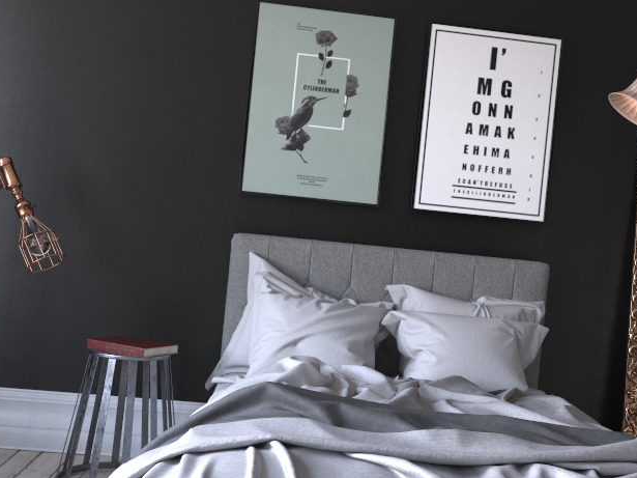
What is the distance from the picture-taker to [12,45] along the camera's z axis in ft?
16.9

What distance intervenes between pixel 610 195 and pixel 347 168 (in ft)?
5.11

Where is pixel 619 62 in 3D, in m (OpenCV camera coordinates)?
(1.76, -1.03, 5.27)

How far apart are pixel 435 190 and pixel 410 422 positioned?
7.62 feet

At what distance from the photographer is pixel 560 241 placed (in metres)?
5.27

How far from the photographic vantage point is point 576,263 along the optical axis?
17.3ft

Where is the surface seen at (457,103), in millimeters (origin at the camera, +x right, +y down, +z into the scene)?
(790, -772, 5193)

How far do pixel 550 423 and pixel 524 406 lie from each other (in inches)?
27.0

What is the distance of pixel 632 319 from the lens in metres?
5.16

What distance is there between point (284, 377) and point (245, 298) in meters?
1.51

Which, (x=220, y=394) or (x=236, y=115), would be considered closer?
(x=220, y=394)

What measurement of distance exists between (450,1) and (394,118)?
745mm

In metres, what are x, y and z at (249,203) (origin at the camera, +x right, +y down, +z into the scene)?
(-0.39, -0.20, 5.21)

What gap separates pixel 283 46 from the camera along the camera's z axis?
203 inches

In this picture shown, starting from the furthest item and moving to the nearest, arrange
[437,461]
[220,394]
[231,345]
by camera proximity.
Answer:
[231,345], [220,394], [437,461]

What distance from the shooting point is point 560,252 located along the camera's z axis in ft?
17.3

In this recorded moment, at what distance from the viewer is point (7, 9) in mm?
5153

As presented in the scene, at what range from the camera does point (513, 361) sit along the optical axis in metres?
4.54

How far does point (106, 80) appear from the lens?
5174 millimetres

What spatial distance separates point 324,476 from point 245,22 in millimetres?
3170

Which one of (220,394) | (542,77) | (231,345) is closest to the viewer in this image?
(220,394)

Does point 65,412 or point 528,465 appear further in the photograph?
point 65,412

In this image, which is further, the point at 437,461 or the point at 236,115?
the point at 236,115
